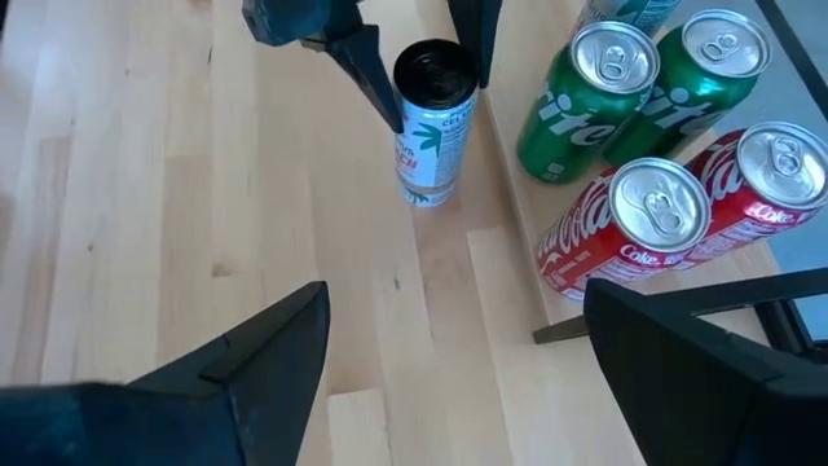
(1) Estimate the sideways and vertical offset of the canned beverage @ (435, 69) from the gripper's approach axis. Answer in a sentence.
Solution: To line the gripper up with the canned beverage @ (435, 69) in its own frame, it should move 0.4 cm right and 5.9 cm up.
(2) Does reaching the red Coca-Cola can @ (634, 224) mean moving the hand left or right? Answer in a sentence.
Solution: In the photo, the red Coca-Cola can @ (634, 224) is found to the right of the gripper.
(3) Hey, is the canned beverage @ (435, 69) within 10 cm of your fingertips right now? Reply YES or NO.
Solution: NO
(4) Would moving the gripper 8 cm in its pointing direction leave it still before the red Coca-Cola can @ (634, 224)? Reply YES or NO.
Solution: YES
